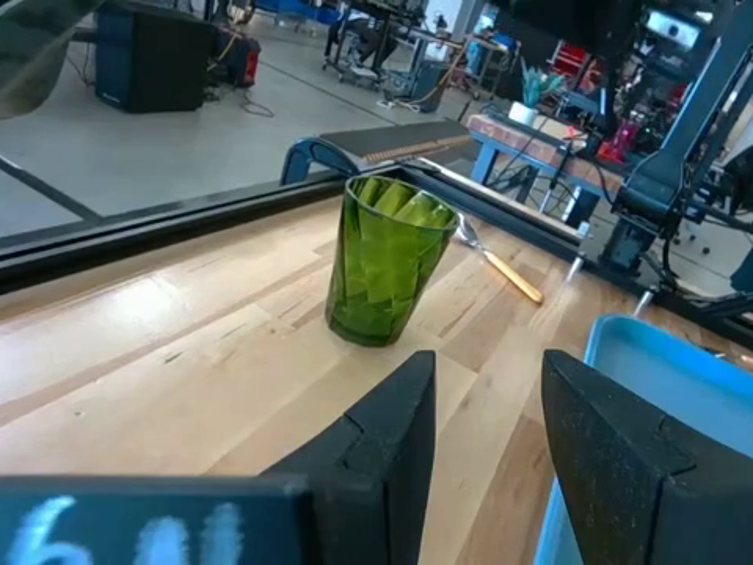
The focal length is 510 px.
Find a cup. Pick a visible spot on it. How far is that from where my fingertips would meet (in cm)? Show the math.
Where the fingertips would meet: pixel (495, 376), depth ≈ 11.0 cm
Cup: pixel (388, 264), depth ≈ 36.8 cm
Ahead = object depth - fingertip depth = 36.8 - 11.0 = 25.8 cm
Right of the fingertips ≈ -5.4 cm
Down from the fingertips ≈ -3.5 cm
Straight-line distance = sqrt(ahead^2 + right^2 + down^2) = sqrt(25.8^2 + (-5.4)^2 + (-3.5)^2) = 26.6 cm
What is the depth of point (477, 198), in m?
0.831
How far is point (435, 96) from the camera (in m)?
6.007
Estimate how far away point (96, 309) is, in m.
0.333
